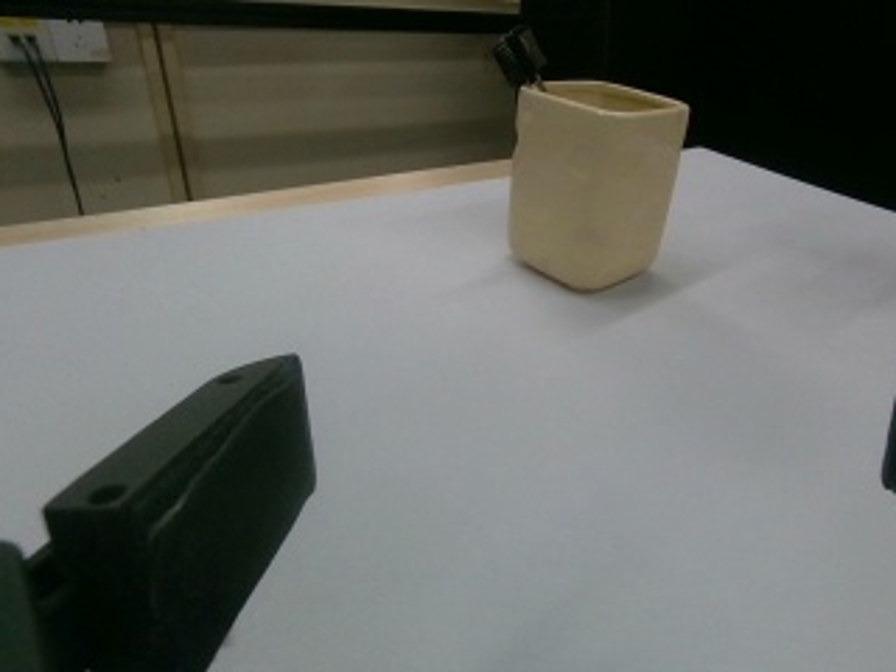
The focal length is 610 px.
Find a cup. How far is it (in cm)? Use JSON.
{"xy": [600, 133], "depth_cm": 32.4}
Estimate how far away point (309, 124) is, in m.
1.533
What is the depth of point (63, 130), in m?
1.180
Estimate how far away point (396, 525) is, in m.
0.213
